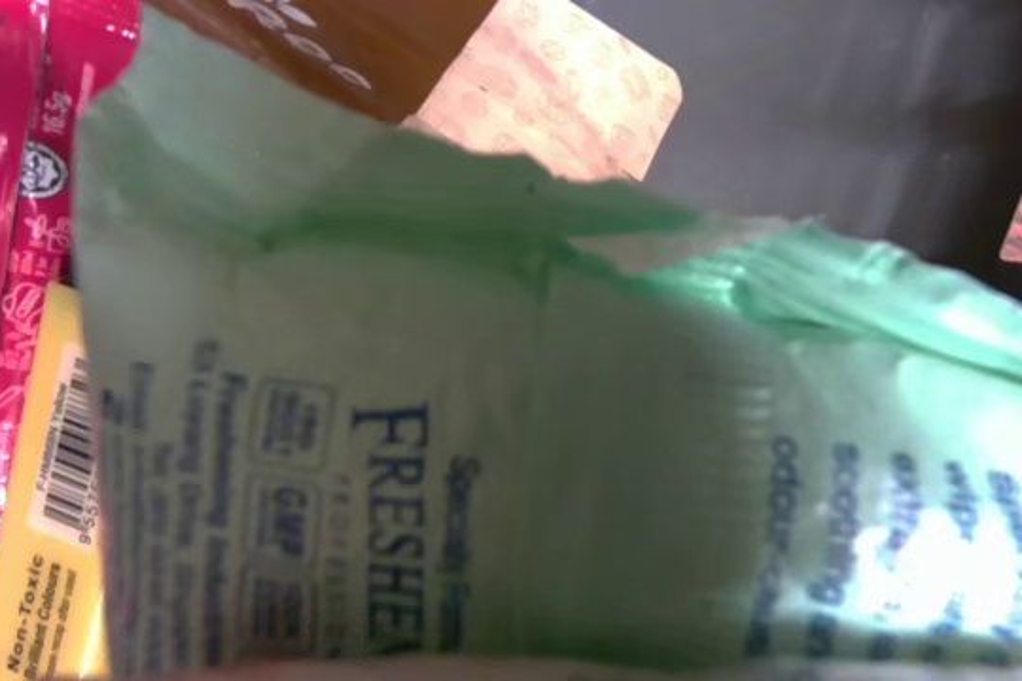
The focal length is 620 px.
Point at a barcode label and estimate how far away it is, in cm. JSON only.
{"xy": [65, 488], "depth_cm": 9.0}
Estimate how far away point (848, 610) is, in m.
0.062
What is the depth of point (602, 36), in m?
0.130
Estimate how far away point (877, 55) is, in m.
0.139
